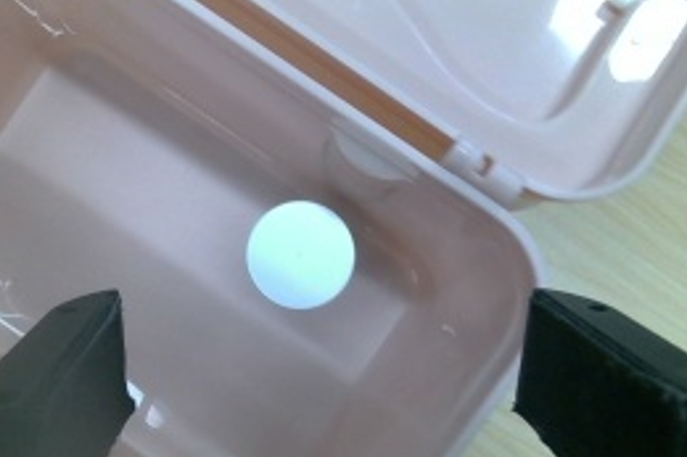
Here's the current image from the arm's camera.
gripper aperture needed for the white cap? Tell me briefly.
Maybe 0.040 meters.
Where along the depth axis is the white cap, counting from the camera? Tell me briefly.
Its depth is about 0.210 meters.
